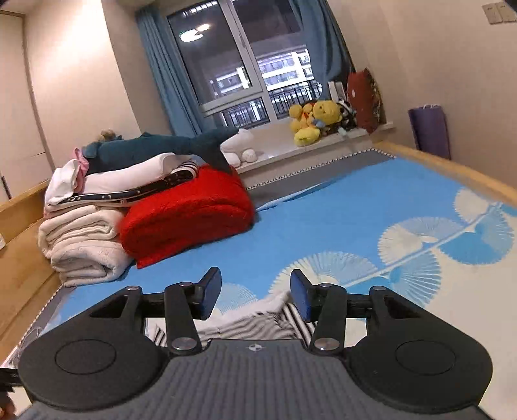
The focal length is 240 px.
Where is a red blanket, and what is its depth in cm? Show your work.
Position in the image: (187, 213)
Opposite edges: (169, 188), (198, 246)
Apparent size = √((198 - 169)² + (246 - 188)²) = 65 px
True size ≈ 26.1 cm
Depth = focal length · true size / apparent size = 240 · 26.1 / 65 = 96.4 cm
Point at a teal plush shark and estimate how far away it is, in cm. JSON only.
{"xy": [155, 147], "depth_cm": 100.6}
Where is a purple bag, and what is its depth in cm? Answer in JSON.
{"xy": [429, 129], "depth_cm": 97.0}
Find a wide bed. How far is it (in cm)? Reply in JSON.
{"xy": [339, 206], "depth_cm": 85.9}
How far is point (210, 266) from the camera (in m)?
0.815
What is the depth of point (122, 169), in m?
0.985
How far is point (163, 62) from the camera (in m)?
1.594
